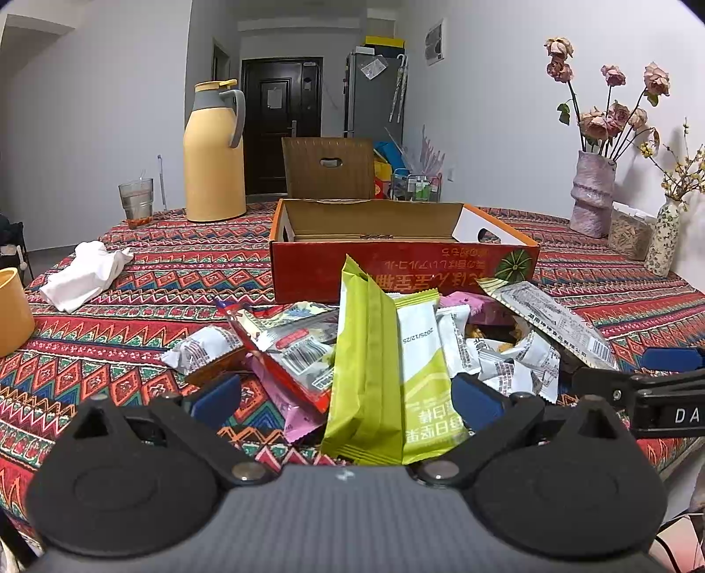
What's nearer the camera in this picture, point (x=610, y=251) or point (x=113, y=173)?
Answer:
point (x=610, y=251)
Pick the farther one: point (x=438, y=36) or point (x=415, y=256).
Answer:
point (x=438, y=36)
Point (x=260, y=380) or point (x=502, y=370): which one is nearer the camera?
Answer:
point (x=502, y=370)
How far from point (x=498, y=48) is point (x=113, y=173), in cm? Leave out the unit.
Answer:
313.9
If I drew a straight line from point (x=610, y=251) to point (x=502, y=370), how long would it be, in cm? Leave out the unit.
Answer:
74.5
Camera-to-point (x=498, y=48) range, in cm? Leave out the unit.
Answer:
120.4
